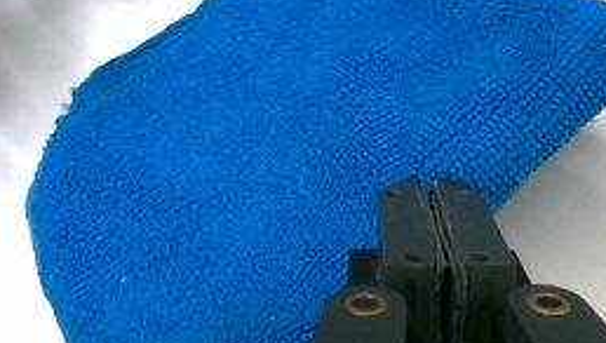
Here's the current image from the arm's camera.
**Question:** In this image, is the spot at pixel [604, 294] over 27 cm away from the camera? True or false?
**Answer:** False.

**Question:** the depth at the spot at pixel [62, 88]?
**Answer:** It's roughly 24.1 cm from the lens.

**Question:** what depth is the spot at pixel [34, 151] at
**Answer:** That's 22.8 cm.

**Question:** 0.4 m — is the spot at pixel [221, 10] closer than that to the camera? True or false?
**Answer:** True.

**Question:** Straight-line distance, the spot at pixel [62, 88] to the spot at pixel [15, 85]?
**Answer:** Around 3.0 cm.

